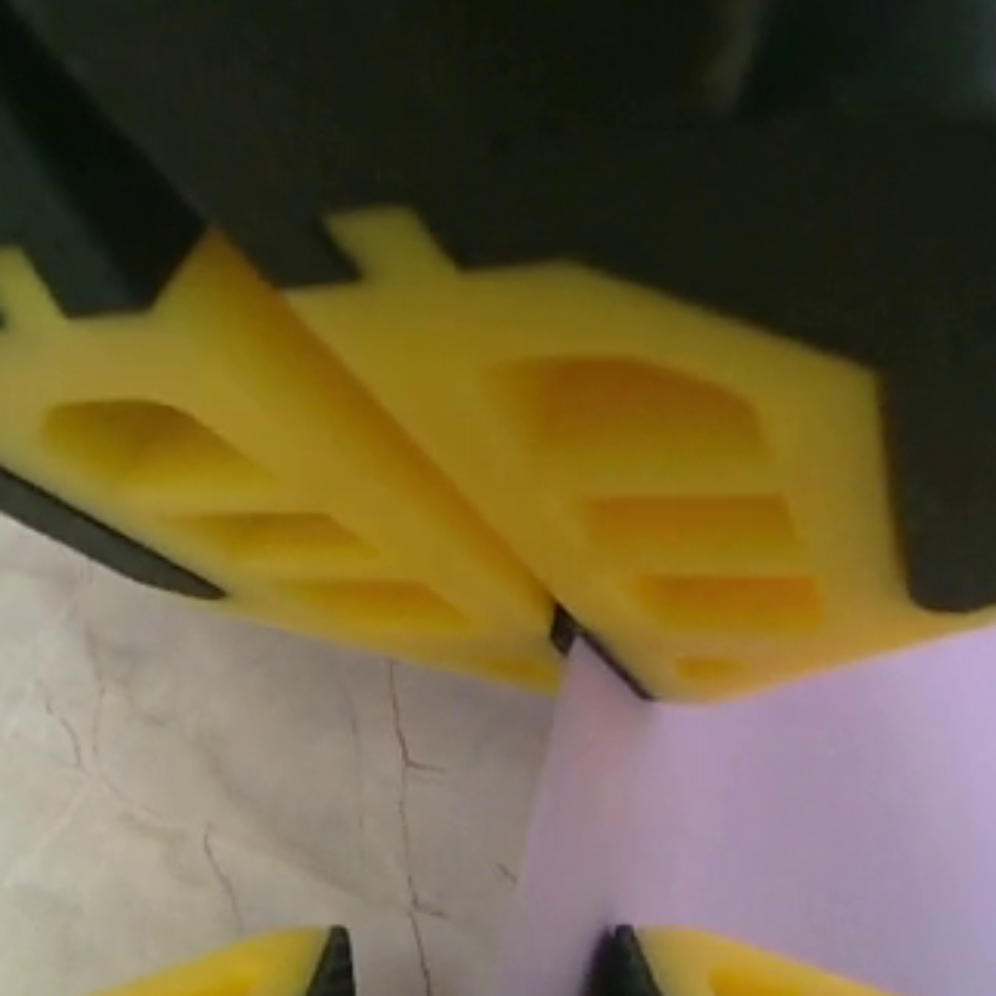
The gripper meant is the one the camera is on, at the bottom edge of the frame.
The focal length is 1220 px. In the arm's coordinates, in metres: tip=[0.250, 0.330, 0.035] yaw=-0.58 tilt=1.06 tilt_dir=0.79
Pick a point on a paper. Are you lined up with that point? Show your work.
Paper: at (935, 824)
Spot straight below the gripper: (484, 991)
Gap right in the image ≈ 0.061 m
Gap up in the image ≈ 0.026 m
Image right, in the arm's axes = (cos(yaw), sin(yaw)) = (cos(-0.58), sin(-0.58)) = (0.836, -0.548)
Image up, in the arm's axes = (-sin(yaw), cos(yaw)) = (0.548, 0.836)
Move = gap right × image right + gap up × image up = 0.061 × (0.836, -0.548) + 0.026 × (0.548, 0.836) = (0.065, -0.012) m
New position = tip + move = (0.250, 0.330) + (0.065, -0.012) = (0.315, 0.318) m
Length of the move = √(0.065² + (-0.012)²) = 0.066 m
Lined up (within 0.02 m)? 0.066 ≥ 0.02, so no
